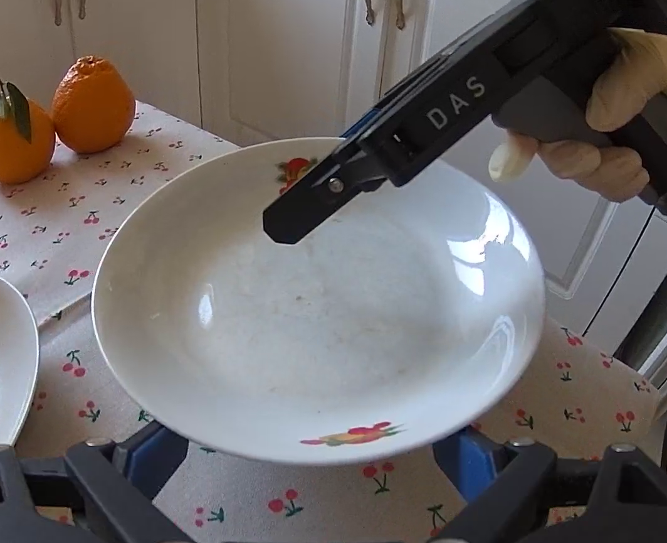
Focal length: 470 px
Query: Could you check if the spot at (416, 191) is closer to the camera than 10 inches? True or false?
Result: true
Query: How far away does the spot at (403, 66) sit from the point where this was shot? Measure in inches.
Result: 33.7 inches
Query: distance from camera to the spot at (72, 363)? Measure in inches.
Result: 8.5 inches
